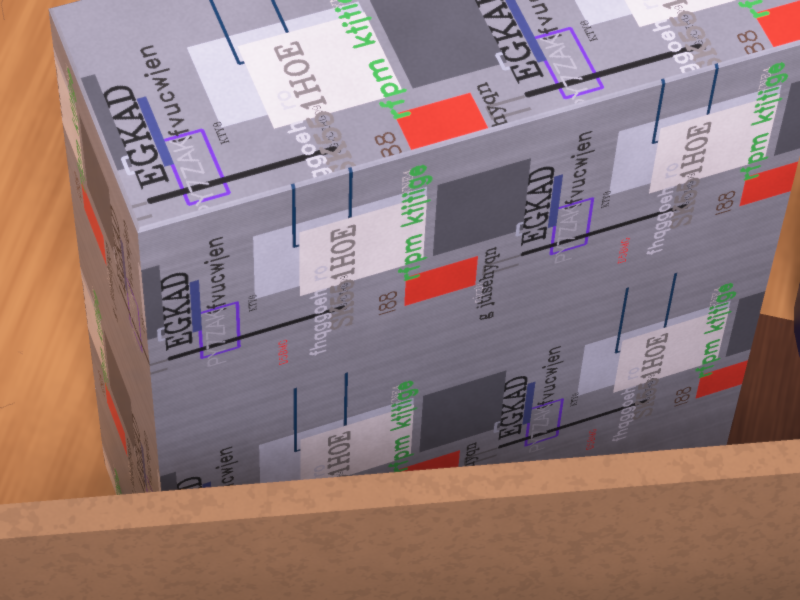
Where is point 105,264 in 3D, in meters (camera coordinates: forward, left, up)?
(0.612, 0.069, 0.008)

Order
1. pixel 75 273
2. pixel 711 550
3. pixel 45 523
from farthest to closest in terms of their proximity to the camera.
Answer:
1. pixel 75 273
2. pixel 711 550
3. pixel 45 523

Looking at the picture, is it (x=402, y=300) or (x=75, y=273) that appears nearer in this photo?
(x=402, y=300)

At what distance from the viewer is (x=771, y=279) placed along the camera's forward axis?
0.785 metres

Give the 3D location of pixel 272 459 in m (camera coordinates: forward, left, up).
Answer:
(0.641, 0.031, -0.039)

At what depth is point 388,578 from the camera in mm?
566

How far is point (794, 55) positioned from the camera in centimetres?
58.3

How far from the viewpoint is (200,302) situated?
57.5 cm

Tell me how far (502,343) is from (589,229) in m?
0.043

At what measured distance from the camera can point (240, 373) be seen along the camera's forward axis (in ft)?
1.981

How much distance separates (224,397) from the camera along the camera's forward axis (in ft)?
2.000

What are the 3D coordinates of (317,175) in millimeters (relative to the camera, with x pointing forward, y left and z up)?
(555, 18, 26)

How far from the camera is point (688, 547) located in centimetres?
57.0

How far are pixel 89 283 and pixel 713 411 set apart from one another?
0.175 m

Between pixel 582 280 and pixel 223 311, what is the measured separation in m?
0.095

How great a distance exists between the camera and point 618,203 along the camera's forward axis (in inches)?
23.82

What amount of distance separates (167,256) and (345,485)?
6.3 cm

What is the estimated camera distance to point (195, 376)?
598 mm

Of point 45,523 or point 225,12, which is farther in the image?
point 225,12

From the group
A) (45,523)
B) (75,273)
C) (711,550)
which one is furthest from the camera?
(75,273)

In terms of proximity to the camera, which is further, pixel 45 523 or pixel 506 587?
pixel 506 587

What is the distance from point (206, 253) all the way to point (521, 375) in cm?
12.0

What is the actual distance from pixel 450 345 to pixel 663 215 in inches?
2.36
